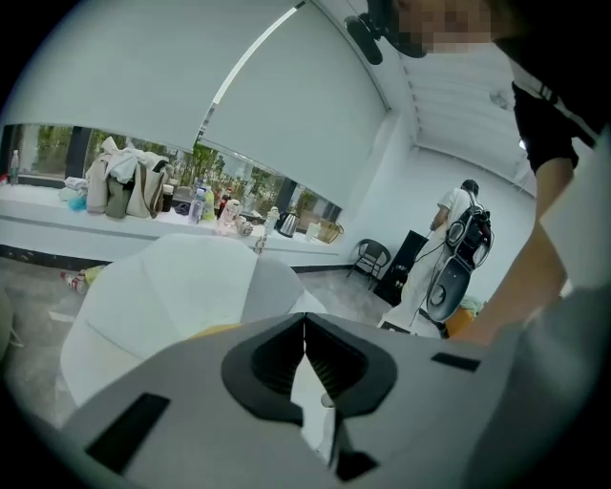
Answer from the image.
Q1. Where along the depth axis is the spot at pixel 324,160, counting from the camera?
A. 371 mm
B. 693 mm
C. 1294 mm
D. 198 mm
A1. C

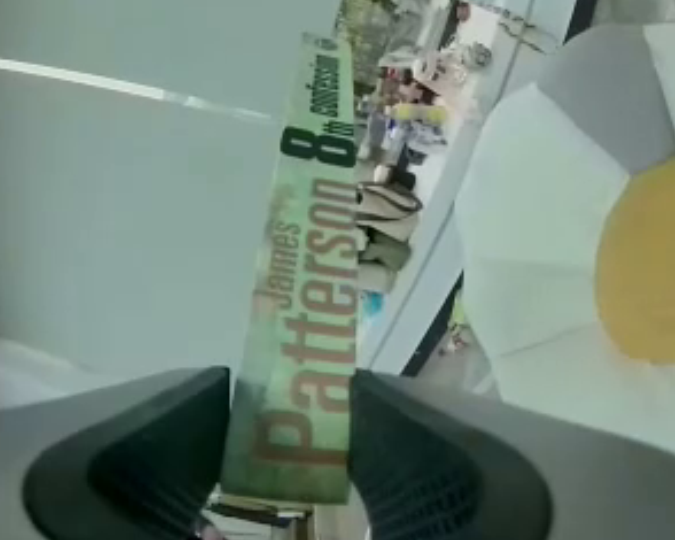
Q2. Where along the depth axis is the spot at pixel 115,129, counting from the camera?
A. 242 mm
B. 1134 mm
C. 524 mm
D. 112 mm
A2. B

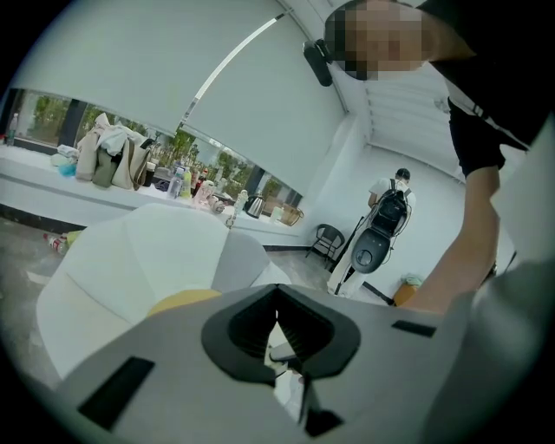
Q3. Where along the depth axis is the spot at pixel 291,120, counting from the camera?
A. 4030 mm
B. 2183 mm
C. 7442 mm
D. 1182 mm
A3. D

